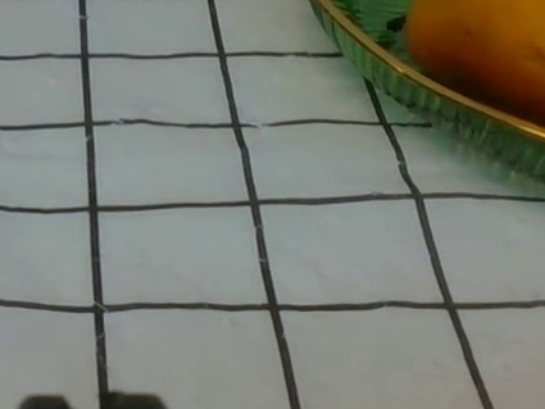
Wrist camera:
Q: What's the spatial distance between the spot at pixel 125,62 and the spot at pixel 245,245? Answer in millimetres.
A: 96 millimetres
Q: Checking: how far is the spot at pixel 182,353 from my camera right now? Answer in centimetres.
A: 30.7 centimetres
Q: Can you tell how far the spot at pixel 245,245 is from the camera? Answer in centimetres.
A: 34.0 centimetres
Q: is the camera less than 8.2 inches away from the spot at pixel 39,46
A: no
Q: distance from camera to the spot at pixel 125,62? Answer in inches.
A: 15.8 inches
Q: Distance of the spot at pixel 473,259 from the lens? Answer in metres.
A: 0.351 metres
